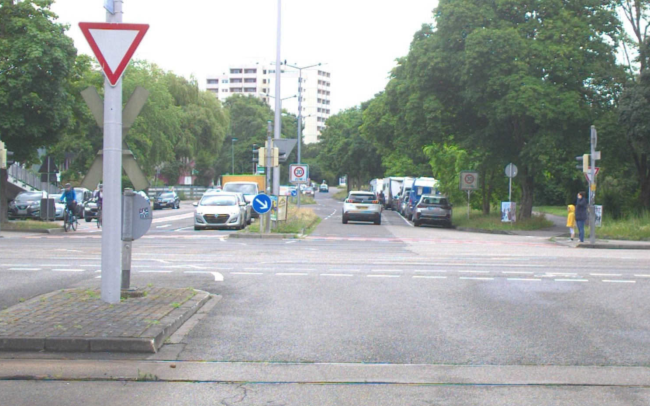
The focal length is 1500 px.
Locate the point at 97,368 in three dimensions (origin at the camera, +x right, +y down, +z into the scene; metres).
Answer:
(-1.91, 1.38, 12.55)

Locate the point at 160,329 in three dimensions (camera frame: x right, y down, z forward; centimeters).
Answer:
(-159, 122, 1452)

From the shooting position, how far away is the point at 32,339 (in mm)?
13719

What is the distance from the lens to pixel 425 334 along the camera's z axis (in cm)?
1522

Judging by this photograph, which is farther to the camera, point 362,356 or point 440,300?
point 440,300

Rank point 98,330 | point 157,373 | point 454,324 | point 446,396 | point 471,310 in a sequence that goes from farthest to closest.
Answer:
point 471,310 > point 454,324 > point 98,330 > point 157,373 > point 446,396

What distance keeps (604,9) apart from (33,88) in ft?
97.1

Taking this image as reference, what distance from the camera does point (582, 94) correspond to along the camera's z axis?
63.9m

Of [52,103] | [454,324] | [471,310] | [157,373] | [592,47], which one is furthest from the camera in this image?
[592,47]

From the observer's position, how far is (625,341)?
14.9m

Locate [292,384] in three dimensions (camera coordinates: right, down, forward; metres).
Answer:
(-0.25, 1.43, 11.85)

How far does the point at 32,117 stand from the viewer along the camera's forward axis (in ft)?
167

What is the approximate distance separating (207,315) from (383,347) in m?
3.10

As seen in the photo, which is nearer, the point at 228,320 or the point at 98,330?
the point at 98,330

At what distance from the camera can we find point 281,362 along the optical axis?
1334 centimetres

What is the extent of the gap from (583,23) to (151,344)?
5358 cm

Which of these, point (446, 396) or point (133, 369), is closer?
point (446, 396)

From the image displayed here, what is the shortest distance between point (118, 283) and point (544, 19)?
4762 cm

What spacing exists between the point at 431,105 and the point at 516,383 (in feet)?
183

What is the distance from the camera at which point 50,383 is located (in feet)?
38.1

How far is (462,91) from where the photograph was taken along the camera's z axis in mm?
70578

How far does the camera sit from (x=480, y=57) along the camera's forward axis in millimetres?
64906

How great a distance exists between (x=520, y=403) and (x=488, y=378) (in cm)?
159
